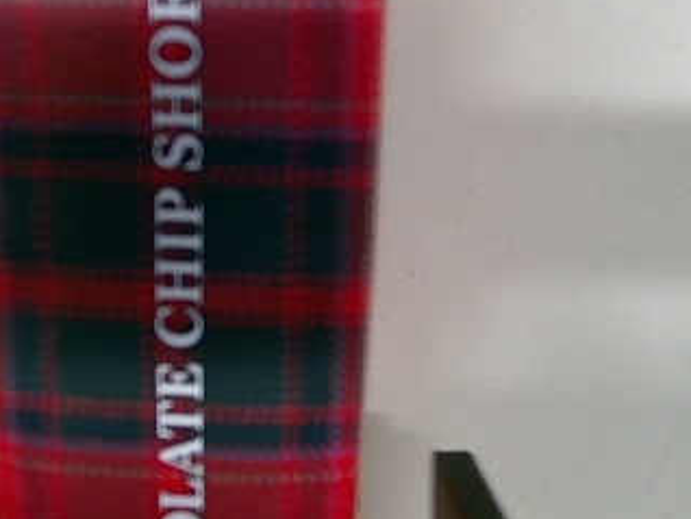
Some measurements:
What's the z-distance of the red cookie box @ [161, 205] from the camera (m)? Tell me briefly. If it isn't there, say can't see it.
About 0.081 m from the camera.

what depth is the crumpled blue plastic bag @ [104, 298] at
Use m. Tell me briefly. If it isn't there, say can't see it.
can't see it

